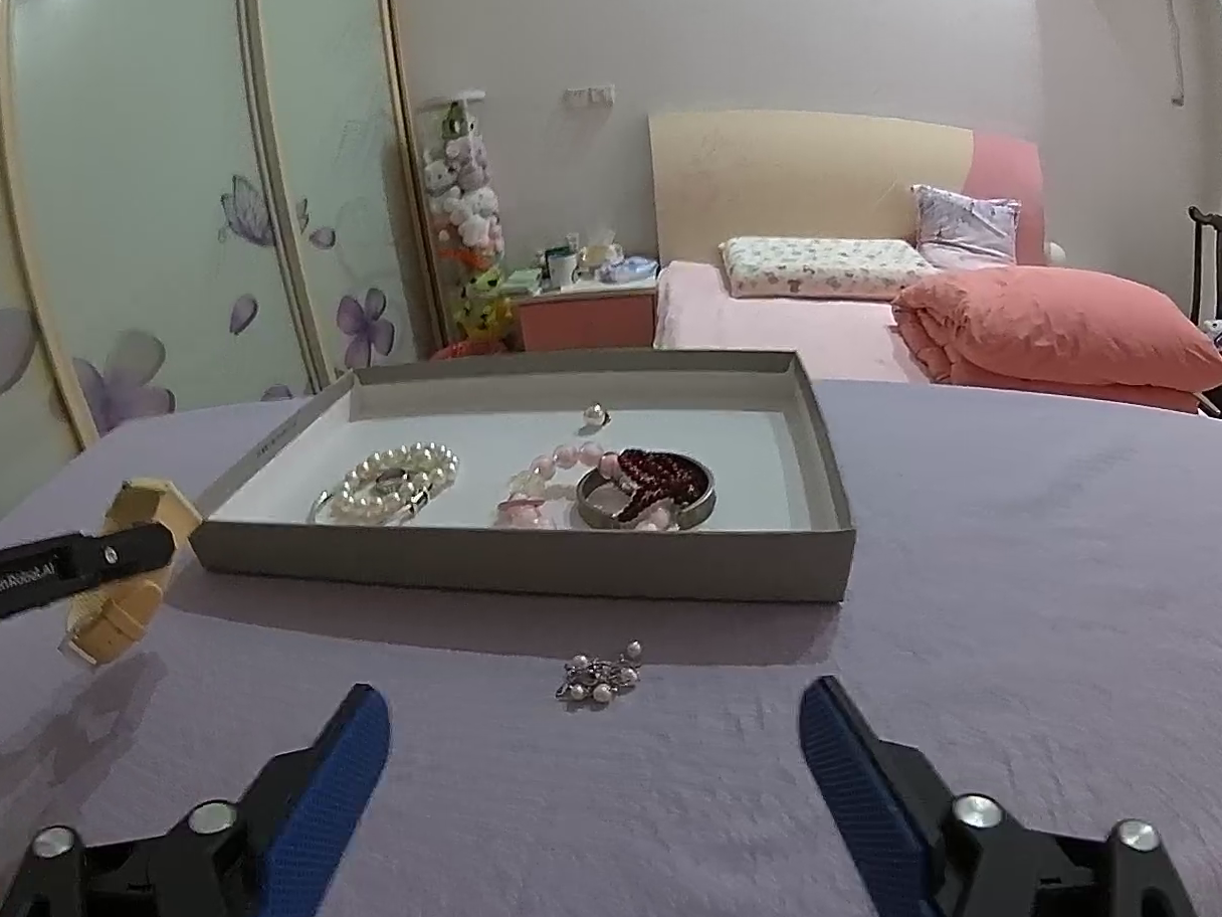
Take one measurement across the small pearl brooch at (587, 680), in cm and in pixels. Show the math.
Physical span ~ 3.0 cm
Edge pixels: (556, 689), (638, 668)
Span in the image = sqrt((638 - 556)**2 + (689 - 668)**2) = 85 px
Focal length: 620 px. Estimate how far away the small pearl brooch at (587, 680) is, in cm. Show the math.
Depth = focal length * physical span / span in the image = 620 * 3.0 / 85 = 21.9 cm
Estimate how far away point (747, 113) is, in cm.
172.6
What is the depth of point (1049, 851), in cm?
6.1
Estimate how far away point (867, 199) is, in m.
1.80
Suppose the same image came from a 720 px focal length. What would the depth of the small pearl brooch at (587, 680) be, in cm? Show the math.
Depth = focal length * physical span / span in the image = 720 * 3.0 / 85 = 25.4 cm
